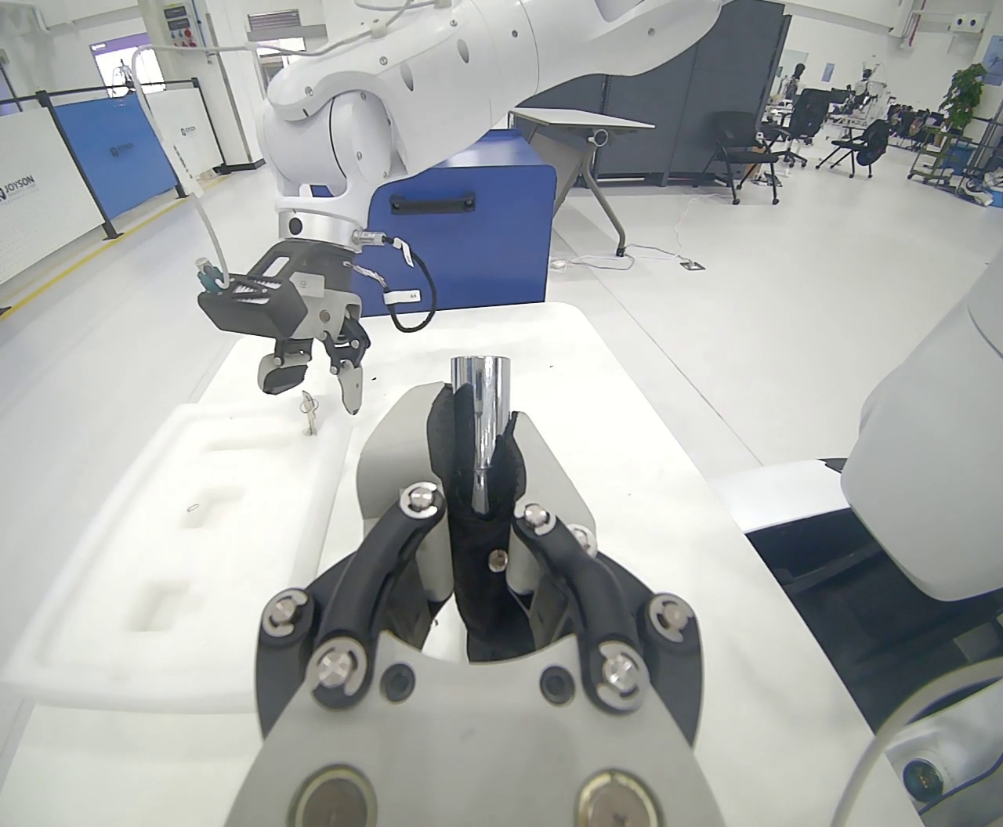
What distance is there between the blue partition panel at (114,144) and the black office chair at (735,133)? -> ~232.0 in
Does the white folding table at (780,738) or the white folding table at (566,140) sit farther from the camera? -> The farther one is the white folding table at (566,140).
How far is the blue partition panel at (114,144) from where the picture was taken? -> Its depth is about 122.2 in.
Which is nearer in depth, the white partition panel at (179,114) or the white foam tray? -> It's the white foam tray.
